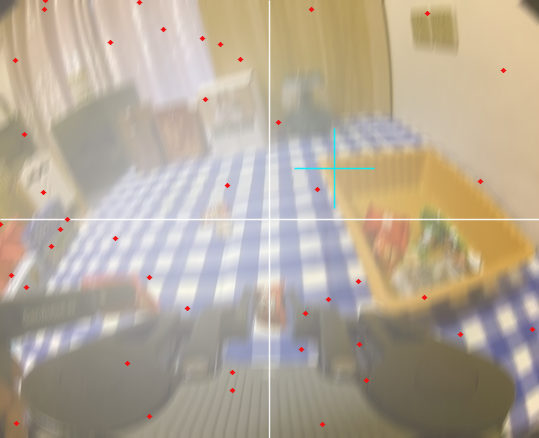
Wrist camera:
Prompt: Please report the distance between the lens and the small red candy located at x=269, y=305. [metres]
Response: 0.127 m

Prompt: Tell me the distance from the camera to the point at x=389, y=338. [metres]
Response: 0.066 m

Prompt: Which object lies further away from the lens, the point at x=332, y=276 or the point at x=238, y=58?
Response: The point at x=238, y=58

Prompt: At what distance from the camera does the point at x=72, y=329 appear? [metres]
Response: 0.278 m

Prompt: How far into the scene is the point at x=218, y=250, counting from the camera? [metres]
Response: 0.364 m

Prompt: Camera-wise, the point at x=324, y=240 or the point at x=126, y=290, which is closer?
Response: The point at x=126, y=290

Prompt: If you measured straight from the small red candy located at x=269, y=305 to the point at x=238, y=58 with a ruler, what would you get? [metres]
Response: 0.675 m

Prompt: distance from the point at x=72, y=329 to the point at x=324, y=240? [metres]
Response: 0.404 m

